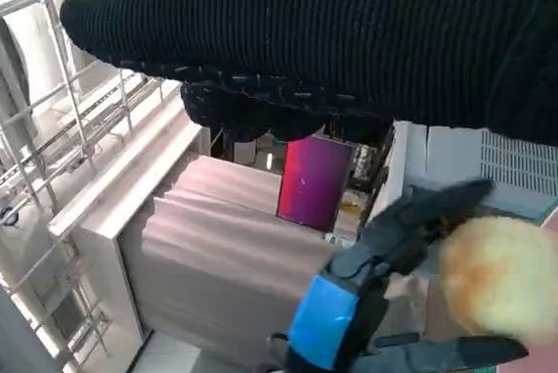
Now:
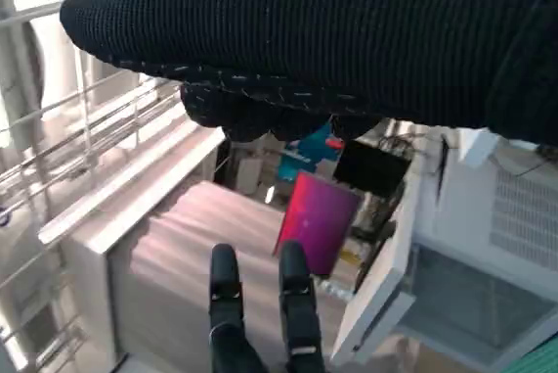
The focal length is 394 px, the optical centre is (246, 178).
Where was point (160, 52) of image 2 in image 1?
on the gripper
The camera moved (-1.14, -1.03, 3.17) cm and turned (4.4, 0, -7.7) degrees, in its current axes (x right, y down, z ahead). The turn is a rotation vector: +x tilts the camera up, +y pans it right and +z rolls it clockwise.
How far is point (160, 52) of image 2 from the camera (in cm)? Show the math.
Same point in image 1: it moves with the camera, so can't triangulate
Depth by eye ≈ 7.3 cm
